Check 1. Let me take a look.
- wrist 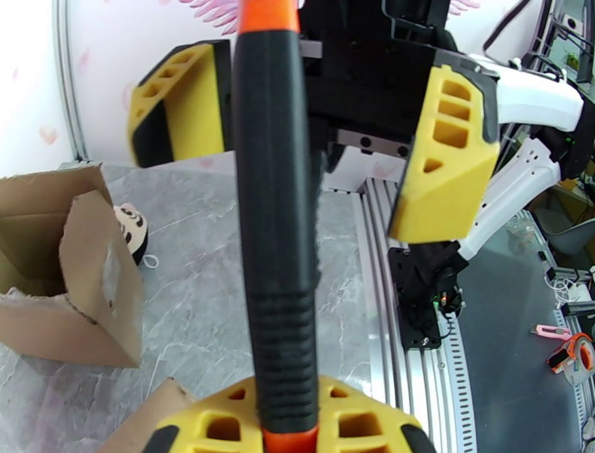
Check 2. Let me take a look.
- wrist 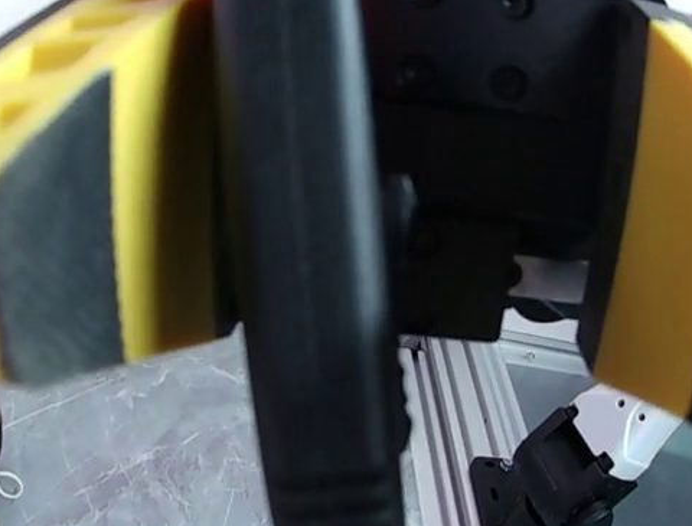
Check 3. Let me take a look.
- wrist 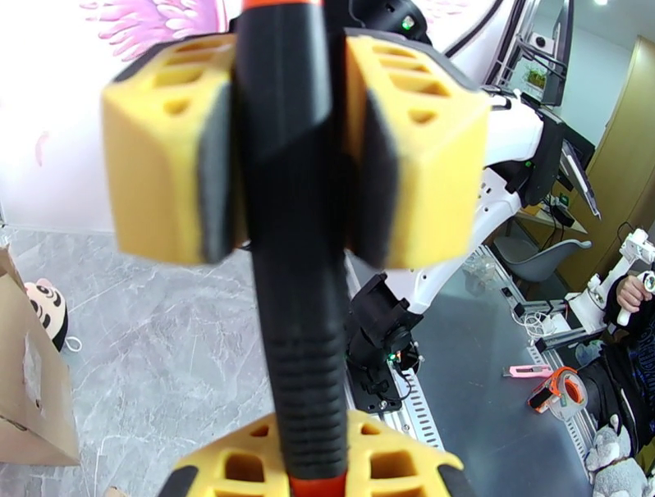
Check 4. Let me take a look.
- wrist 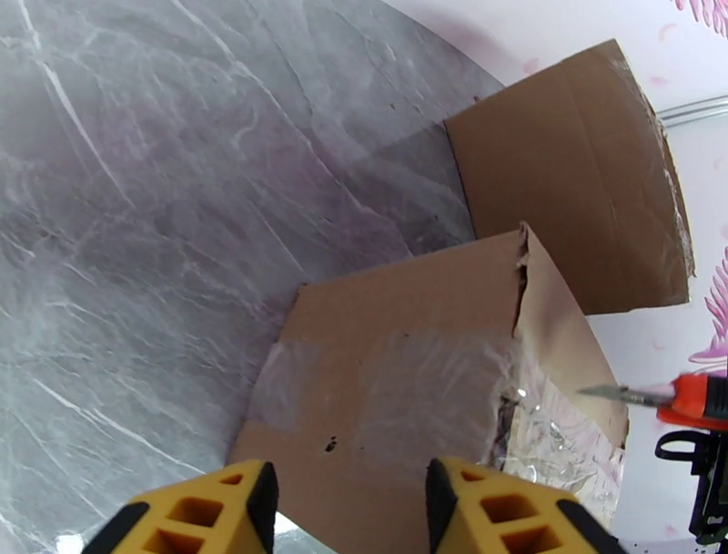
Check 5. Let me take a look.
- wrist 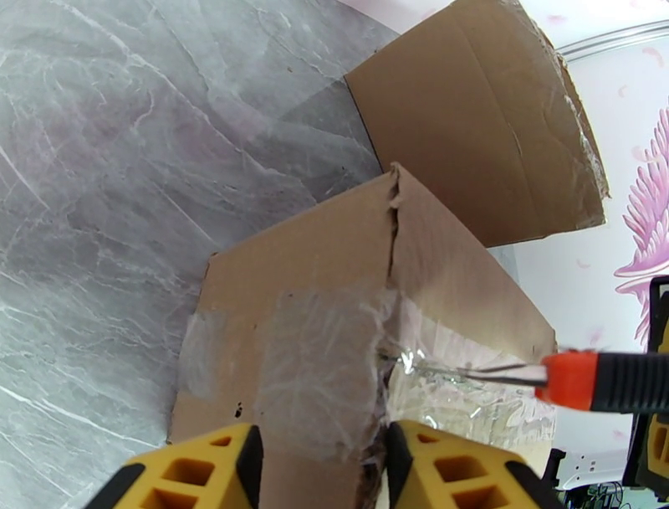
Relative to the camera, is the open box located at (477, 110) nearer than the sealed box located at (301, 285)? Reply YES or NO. NO
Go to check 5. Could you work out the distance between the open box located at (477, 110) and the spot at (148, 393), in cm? Going straight from the open box located at (477, 110) to the spot at (148, 393) covers 34 cm.
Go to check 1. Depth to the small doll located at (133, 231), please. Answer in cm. From where the picture was taken, the small doll located at (133, 231) is about 40 cm away.
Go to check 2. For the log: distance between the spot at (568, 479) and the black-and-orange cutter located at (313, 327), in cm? The distance from the spot at (568, 479) to the black-and-orange cutter located at (313, 327) is 38 cm.
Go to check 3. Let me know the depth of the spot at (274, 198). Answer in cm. Seen from the camera, the spot at (274, 198) lies at a depth of 5 cm.
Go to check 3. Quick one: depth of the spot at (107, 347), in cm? Looking through the camera, the spot at (107, 347) is about 38 cm away.
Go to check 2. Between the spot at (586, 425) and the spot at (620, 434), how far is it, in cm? The spot at (620, 434) and the spot at (586, 425) are 3 cm apart.
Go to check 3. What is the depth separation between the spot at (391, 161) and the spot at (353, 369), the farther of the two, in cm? The depth of the spot at (353, 369) minus the depth of the spot at (391, 161) comes out to 44 cm.
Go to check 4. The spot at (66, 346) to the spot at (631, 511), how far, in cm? The estimated distance from the spot at (631, 511) to the spot at (66, 346) is 102 cm.
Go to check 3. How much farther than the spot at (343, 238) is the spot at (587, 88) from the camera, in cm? Measured from the camera, the spot at (587, 88) sits behind the spot at (343, 238) by 181 cm.
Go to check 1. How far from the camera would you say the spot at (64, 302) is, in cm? From where the picture was taken, the spot at (64, 302) is about 18 cm away.
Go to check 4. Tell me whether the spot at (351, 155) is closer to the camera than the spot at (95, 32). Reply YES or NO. NO
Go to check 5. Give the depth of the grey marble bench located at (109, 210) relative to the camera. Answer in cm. The range from the camera to the grey marble bench located at (109, 210) is 19 cm.
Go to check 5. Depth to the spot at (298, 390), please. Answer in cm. From where the picture was taken, the spot at (298, 390) is about 12 cm away.
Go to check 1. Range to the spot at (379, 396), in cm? In camera coordinates, the spot at (379, 396) has a depth of 38 cm.
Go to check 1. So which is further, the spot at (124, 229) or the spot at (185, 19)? Comparing how far the spot at (124, 229) and the spot at (185, 19) are from the camera, the farther is the spot at (185, 19).
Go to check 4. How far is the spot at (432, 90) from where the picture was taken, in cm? From the look of it, the spot at (432, 90) is 40 cm from the camera.
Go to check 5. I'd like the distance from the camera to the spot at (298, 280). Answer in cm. From the look of it, the spot at (298, 280) is 14 cm from the camera.
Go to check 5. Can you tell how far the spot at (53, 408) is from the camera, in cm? Relative to the camera, the spot at (53, 408) sits at a depth of 14 cm.
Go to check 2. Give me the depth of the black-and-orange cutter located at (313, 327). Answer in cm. The estimated depth of the black-and-orange cutter located at (313, 327) from the camera is 6 cm.
